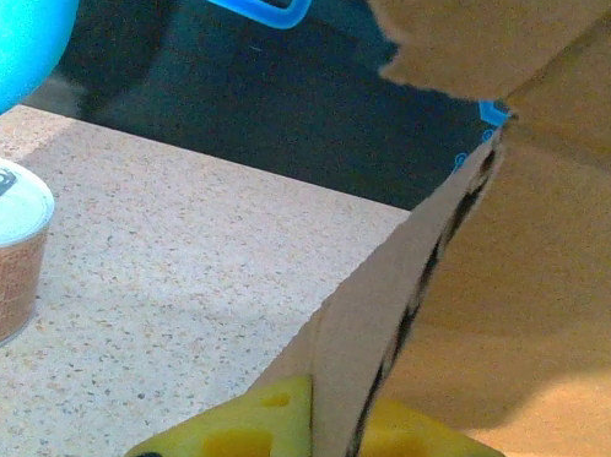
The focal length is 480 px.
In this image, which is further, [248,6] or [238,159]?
[238,159]

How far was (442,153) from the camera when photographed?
0.584m

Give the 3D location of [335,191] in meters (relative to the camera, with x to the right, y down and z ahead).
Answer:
(0.035, -0.043, 0.565)

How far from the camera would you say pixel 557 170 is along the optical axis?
6.4 centimetres

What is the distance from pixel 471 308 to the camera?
0.306 ft

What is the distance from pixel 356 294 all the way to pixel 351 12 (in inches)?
17.34

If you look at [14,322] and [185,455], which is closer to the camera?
[185,455]

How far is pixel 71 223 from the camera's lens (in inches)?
12.33

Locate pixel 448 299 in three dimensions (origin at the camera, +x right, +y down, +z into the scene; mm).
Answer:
(27, 13, 90)

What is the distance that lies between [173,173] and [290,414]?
0.385 meters

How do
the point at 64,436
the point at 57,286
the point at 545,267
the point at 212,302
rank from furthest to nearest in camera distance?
the point at 212,302 > the point at 57,286 > the point at 64,436 > the point at 545,267

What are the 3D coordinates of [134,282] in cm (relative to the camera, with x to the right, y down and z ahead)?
(-10.5, 3.3, 29.2)

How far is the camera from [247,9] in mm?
431

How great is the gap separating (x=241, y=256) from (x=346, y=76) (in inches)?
9.40

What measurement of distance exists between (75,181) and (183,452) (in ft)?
1.097

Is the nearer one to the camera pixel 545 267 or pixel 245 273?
pixel 545 267

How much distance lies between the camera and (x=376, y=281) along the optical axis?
75 millimetres

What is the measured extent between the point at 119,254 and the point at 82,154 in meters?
0.130

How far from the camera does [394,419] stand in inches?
2.86

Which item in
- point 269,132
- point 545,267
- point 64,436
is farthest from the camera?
point 269,132

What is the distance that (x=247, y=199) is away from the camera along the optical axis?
452 millimetres

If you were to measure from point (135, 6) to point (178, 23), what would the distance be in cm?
3.7

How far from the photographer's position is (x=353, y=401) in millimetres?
63
